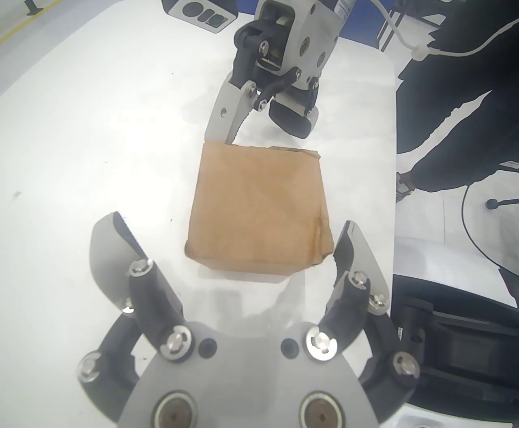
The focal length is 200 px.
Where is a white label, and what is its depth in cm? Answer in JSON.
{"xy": [345, 6], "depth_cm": 11.9}
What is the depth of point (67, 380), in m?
0.140
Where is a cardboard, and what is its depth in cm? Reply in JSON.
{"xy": [260, 213], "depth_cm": 11.7}
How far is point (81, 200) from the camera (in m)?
0.199
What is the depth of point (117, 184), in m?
0.209
